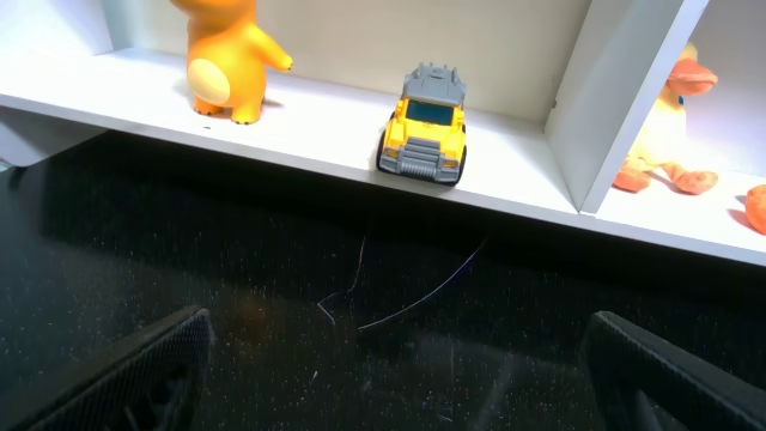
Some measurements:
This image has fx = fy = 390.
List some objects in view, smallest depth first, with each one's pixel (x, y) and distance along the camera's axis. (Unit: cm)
1. yellow toy truck: [424, 138]; 26.2 cm
2. orange toy figure: [755, 202]; 29.6 cm
3. orange toy figure: [229, 56]; 30.6 cm
4. yellow duck plush toy: [661, 141]; 32.5 cm

